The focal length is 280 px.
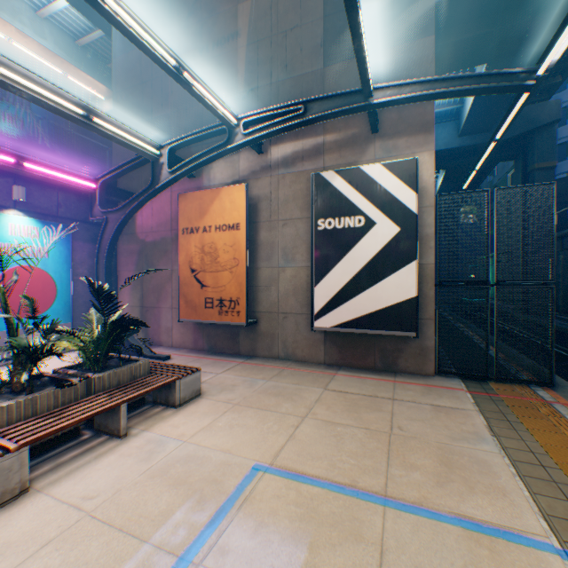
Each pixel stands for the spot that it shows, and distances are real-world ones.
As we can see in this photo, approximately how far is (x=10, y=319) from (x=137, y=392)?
2.18 m

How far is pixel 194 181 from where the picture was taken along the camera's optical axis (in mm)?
10547

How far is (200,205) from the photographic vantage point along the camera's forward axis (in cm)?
940

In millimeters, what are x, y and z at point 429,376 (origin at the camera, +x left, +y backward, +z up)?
(-3868, -7523, -2457)

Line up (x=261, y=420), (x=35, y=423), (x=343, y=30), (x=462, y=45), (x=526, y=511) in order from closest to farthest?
1. (x=526, y=511)
2. (x=35, y=423)
3. (x=261, y=420)
4. (x=343, y=30)
5. (x=462, y=45)

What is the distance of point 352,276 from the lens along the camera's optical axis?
7.52m

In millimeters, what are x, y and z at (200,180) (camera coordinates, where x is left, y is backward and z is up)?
(3087, -10453, 3806)

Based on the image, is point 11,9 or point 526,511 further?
point 11,9

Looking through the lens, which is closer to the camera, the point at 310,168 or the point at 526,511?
the point at 526,511

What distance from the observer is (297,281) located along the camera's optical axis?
902 cm

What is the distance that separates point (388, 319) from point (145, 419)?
227 inches

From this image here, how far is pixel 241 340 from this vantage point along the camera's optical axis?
9828 mm

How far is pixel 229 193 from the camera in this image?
29.4 ft

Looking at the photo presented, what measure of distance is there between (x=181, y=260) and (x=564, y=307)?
88.6ft

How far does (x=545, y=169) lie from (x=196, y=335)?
26.6 m

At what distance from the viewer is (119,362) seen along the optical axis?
19.7ft

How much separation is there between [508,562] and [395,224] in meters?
6.10

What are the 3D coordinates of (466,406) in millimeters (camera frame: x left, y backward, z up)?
(-3693, -5750, -2471)

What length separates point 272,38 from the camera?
30.5 ft

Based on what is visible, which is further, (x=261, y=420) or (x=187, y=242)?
(x=187, y=242)

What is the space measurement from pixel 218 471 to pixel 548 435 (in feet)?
17.4

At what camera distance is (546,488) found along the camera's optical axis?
349 cm

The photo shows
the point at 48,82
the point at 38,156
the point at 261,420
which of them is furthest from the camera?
the point at 48,82
